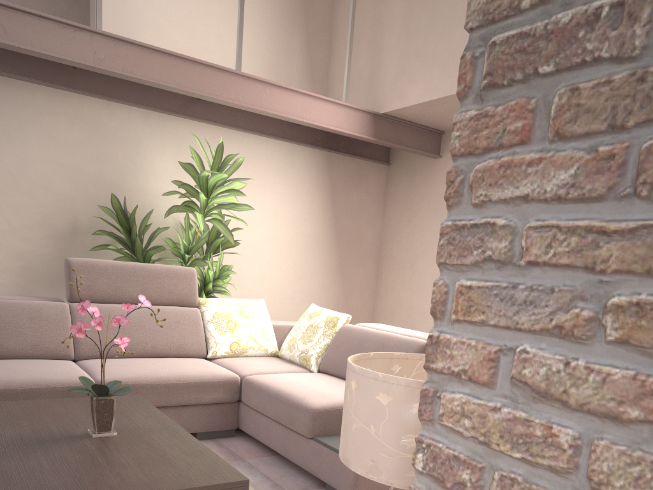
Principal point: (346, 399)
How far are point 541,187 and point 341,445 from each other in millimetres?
666

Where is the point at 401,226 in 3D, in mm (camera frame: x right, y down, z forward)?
(518, -1615, 5408)

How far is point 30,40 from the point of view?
3.17 m

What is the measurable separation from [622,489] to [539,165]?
15.3 inches

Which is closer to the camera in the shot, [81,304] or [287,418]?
[81,304]

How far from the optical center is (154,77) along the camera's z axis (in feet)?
11.7

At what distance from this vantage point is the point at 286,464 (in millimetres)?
3037

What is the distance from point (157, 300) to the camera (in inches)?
143

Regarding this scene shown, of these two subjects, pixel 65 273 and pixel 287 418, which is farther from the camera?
pixel 65 273

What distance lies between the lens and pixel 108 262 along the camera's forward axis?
348cm

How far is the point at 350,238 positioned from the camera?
5.47m

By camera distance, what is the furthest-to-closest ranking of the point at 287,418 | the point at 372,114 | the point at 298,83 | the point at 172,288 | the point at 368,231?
the point at 368,231 → the point at 298,83 → the point at 372,114 → the point at 172,288 → the point at 287,418

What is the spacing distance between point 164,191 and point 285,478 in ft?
9.04

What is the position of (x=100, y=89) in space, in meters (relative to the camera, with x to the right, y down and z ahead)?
(-1.70, -2.15, 4.01)

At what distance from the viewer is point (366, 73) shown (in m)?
4.64

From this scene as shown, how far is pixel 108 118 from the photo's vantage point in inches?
161

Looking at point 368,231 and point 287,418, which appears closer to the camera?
point 287,418

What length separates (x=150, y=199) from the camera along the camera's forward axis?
4.37 metres

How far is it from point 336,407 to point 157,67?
2477 mm

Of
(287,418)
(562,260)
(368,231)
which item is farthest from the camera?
(368,231)

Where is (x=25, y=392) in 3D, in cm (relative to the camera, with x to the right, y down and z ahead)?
(-150, -3, 270)

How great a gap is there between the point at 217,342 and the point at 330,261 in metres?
2.02

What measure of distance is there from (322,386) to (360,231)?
2.87 m
